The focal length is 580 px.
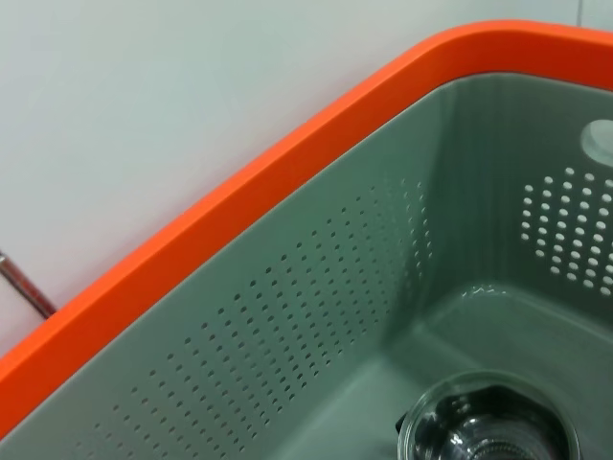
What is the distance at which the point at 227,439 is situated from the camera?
32.2 centimetres

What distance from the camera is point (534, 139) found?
0.30 meters

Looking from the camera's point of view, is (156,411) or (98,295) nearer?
(98,295)

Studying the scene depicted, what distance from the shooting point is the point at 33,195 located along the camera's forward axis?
21.0cm

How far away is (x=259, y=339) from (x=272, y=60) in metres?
0.14

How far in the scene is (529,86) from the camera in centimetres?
28.2

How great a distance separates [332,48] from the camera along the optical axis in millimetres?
270

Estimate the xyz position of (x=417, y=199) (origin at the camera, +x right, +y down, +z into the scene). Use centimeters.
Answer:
(6.6, -1.9, 32.9)

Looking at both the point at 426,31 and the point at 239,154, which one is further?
the point at 426,31

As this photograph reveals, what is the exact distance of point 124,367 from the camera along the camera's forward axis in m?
0.25

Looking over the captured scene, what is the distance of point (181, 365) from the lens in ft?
0.88

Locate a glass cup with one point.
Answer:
(488, 432)

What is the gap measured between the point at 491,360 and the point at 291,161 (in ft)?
0.66

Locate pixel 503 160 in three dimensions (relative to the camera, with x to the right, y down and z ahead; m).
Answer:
(0.110, -0.040, 0.318)

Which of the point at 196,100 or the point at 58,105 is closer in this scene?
the point at 58,105

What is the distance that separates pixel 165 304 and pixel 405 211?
5.86 inches

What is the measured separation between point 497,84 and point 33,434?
258 mm

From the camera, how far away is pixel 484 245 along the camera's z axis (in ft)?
1.22
